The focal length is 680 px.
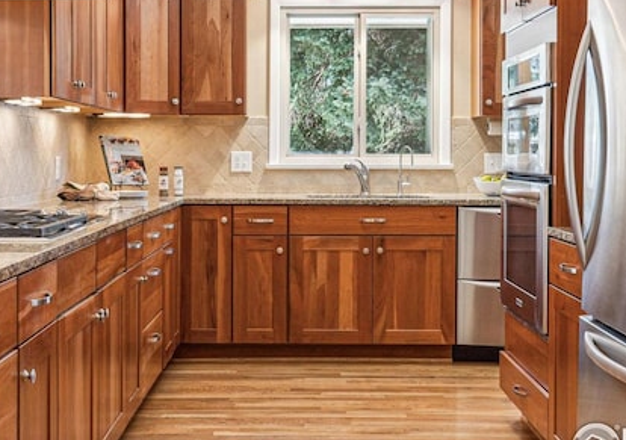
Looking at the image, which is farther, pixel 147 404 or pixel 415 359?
pixel 415 359

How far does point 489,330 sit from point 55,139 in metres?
2.68

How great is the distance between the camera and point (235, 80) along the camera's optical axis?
4143mm

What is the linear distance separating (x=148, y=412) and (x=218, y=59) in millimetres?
2146

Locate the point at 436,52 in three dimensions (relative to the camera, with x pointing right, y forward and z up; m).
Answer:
(0.82, 4.51, 1.12)

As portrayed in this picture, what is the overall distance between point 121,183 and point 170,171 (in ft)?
2.34

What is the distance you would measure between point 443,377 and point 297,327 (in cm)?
84

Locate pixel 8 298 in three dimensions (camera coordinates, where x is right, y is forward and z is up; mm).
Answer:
(-652, 1427, -168)

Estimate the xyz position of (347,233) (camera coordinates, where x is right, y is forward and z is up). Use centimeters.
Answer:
(19, 388, -7)

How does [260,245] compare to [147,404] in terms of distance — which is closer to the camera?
[147,404]

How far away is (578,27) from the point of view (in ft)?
8.03

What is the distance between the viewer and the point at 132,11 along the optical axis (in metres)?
3.83

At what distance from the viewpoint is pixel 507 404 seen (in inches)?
129

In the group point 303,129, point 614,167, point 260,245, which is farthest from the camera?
point 303,129

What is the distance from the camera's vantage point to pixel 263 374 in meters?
3.65

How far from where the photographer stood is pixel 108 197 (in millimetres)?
3388

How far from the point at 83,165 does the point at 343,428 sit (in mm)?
2502

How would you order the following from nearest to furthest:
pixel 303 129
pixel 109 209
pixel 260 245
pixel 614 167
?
pixel 614 167, pixel 109 209, pixel 260 245, pixel 303 129

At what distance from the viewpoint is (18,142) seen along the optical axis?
321cm

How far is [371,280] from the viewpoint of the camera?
3.91 metres

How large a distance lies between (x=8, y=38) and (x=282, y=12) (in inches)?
83.4

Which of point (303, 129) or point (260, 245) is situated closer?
point (260, 245)

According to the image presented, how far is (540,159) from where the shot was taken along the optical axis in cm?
256
